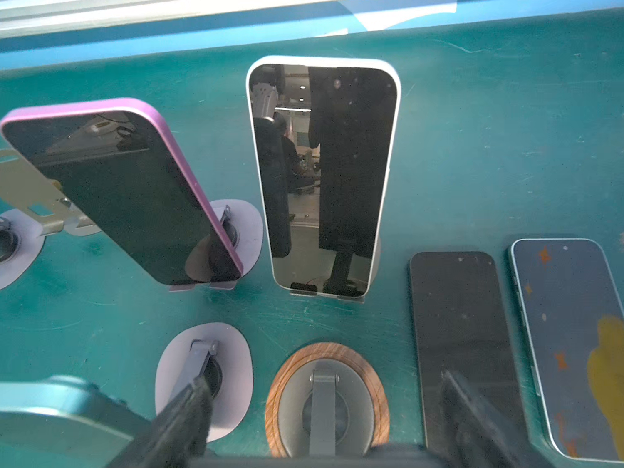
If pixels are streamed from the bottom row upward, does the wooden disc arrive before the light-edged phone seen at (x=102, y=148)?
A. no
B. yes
B.
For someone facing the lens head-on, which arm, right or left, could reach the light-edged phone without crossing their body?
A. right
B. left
A.
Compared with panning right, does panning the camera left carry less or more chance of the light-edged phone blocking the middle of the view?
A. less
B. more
B.
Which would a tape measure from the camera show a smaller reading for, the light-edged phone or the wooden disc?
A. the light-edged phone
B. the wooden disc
A.
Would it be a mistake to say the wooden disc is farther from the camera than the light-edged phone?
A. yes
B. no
B.
